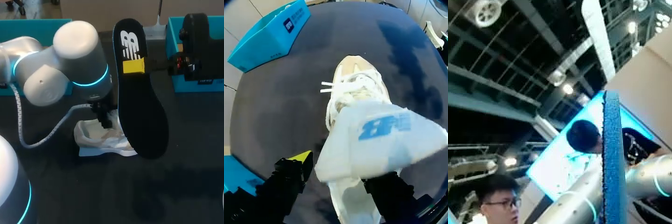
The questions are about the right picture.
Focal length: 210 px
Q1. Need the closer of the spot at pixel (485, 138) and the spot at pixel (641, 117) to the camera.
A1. It looks like the spot at pixel (641, 117) is nearer.

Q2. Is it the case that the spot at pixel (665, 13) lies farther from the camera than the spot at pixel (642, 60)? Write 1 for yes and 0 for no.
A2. 1

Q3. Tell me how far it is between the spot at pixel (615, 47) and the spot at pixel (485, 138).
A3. Roughly 22.3 feet in a straight line.

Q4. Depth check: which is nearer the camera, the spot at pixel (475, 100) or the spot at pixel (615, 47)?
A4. The spot at pixel (475, 100) is in front.

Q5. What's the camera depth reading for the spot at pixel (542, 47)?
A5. Around 27.0 feet.

